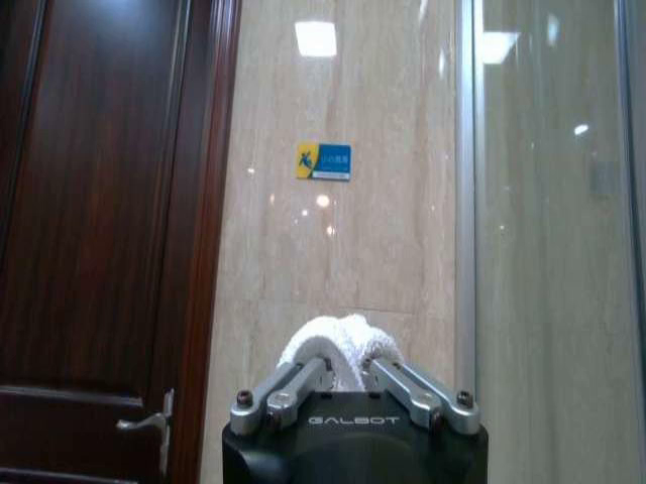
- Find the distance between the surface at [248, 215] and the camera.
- The depth of the surface at [248, 215] is 73.3 cm.
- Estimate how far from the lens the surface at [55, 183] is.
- The z-distance from the camera to the surface at [55, 183] is 86.6 cm.
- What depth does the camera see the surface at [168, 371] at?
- The z-distance from the camera to the surface at [168, 371] is 79.2 cm.
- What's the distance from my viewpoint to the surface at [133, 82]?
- The distance between the lens and the surface at [133, 82] is 88.8 cm.
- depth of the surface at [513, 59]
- The image puts the surface at [513, 59] at a depth of 69.8 cm.
